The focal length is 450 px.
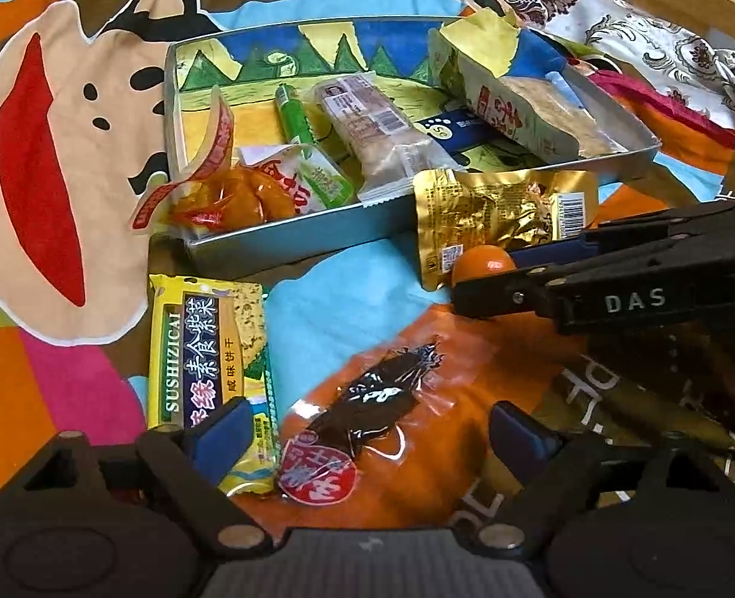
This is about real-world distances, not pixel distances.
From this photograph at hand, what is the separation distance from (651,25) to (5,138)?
2.228 feet

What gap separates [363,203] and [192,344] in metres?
0.11

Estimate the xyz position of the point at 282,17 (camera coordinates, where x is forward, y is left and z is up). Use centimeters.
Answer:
(38.1, 8.7, 28.6)

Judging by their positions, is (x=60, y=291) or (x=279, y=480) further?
(x=60, y=291)

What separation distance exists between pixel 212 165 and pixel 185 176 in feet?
0.04

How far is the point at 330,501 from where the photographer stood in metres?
0.14

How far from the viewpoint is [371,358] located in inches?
7.55

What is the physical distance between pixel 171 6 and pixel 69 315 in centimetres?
33.0

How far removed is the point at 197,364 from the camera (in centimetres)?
16.2

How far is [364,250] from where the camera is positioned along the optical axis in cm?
24.2

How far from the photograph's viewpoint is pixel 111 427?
14.2 centimetres

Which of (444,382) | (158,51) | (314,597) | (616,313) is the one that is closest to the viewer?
(314,597)

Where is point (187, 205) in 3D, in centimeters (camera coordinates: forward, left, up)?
(19.1, 8.4, 4.3)

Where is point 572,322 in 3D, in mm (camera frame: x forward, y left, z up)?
(157, -78, -9)

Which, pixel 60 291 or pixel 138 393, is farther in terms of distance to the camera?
pixel 60 291

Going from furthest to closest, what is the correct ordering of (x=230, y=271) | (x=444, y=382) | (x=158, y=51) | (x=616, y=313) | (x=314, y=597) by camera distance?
(x=158, y=51) > (x=230, y=271) > (x=444, y=382) > (x=616, y=313) > (x=314, y=597)

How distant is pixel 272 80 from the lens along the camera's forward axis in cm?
33.9

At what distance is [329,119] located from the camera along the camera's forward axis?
265 millimetres

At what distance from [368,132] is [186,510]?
214mm

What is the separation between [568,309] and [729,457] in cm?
11.6

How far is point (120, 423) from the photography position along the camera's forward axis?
14.5 cm

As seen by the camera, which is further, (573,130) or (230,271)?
(573,130)

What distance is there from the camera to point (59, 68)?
0.24 metres
